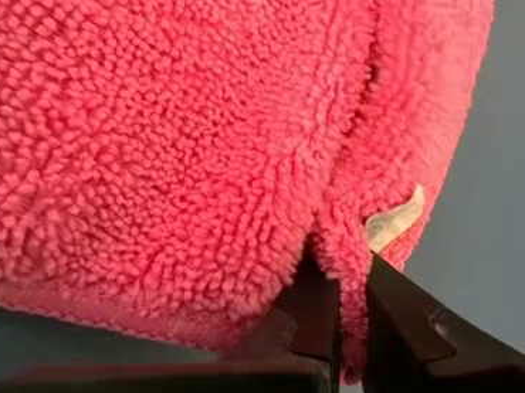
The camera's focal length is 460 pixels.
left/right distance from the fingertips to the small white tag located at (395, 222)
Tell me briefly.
0.4 inches to the right to line up with the small white tag located at (395, 222).
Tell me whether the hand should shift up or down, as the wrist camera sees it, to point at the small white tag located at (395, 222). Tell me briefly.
Move up in the image.
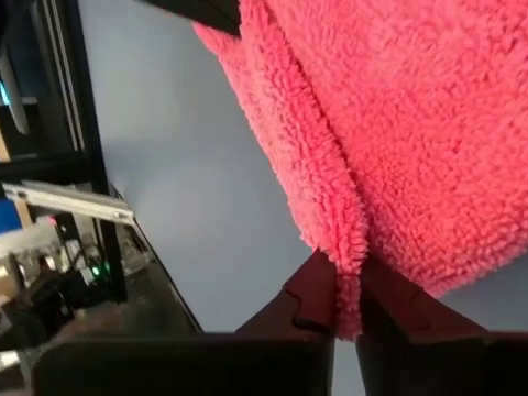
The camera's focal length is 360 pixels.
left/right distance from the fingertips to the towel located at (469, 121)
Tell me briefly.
1.3 inches to the right to line up with the towel located at (469, 121).
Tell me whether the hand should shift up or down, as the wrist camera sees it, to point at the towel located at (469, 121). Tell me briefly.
Move up in the image.
